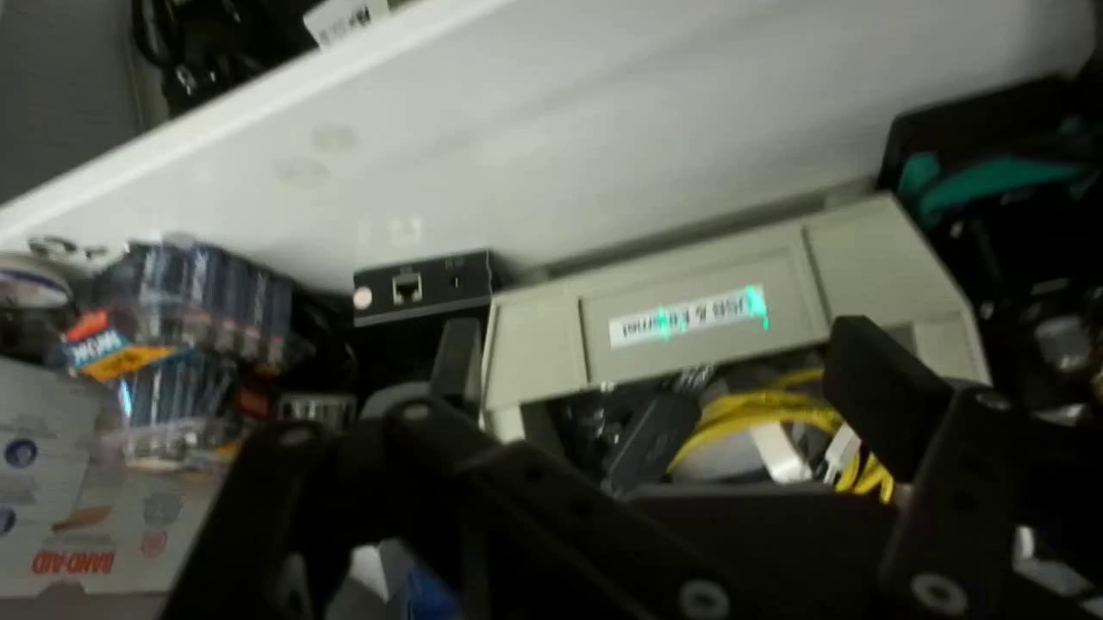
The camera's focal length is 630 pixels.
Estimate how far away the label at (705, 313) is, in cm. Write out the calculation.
Real span ≈ 7.2 cm
Edge pixels: (608, 326), (766, 306)
Span in pixels = sqrt((766 - 608)^2 + (326 - 306)^2) = 159 px
Distance from the camera = focal length * real span / span in pixels = 630 * 7.2 / 159 = 28.5 cm
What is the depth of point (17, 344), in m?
0.342
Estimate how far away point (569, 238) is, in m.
0.349
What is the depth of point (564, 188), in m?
0.303
